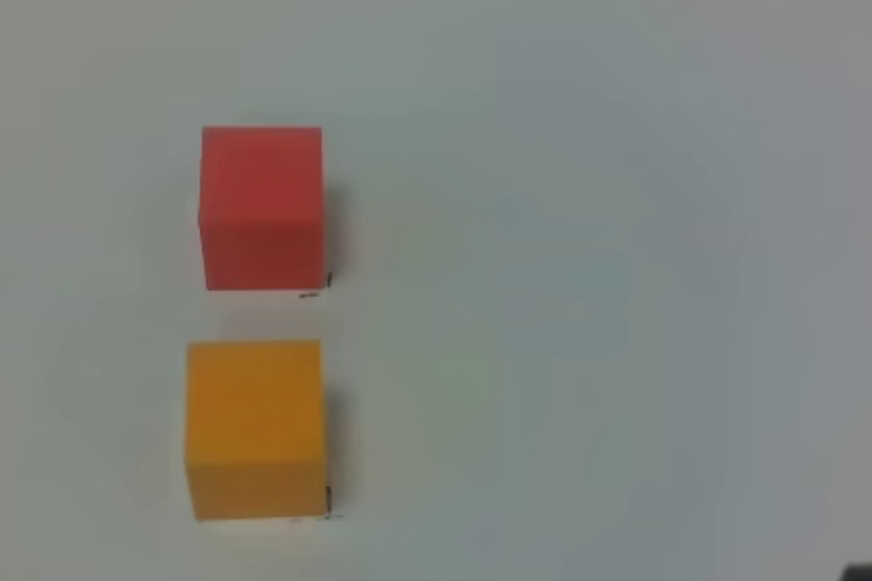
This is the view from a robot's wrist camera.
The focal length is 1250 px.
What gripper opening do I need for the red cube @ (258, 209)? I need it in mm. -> around 41 millimeters
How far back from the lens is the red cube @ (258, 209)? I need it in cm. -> around 41.1 centimeters
